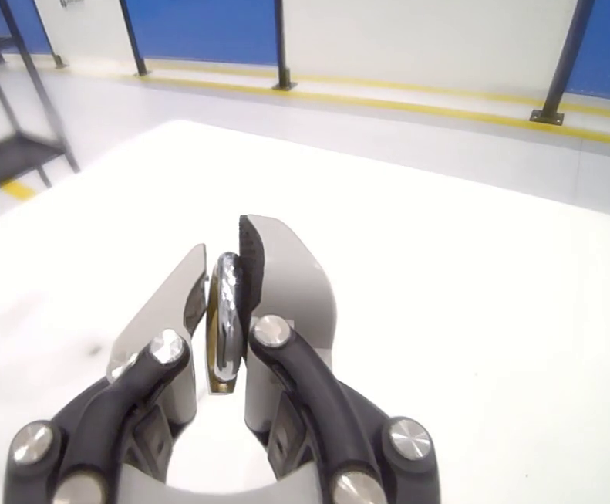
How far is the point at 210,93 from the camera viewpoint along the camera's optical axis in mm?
2477

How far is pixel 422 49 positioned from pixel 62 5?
287.1 centimetres

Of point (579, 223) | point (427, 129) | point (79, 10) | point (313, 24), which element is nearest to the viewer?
point (579, 223)

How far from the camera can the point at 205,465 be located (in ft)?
0.807

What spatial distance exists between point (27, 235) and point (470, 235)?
53.3 centimetres

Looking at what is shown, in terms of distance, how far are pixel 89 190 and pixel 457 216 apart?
0.493 meters

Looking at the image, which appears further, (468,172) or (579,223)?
(468,172)

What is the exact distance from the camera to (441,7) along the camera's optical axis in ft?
6.118

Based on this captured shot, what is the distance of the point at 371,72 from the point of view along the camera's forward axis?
7.320 feet

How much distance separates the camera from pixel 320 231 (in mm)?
423

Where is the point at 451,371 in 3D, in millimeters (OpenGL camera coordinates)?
(109, -90, -302)

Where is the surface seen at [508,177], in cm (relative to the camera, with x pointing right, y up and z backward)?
(77.6, 28.8, -156.4)

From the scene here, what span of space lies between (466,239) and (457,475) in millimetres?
230

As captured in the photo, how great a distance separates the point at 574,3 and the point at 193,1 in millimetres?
2132

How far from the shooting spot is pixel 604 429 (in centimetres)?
27.0

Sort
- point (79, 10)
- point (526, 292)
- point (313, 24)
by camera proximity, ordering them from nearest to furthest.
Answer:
point (526, 292) < point (313, 24) < point (79, 10)

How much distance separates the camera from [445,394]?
288 millimetres

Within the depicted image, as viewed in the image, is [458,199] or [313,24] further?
[313,24]

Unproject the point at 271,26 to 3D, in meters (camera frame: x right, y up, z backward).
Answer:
(-0.204, 1.445, -2.329)

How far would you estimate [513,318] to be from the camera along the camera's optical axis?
33.7cm

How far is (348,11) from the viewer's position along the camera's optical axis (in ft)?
6.795

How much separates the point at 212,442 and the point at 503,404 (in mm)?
207

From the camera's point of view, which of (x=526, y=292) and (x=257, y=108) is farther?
(x=257, y=108)
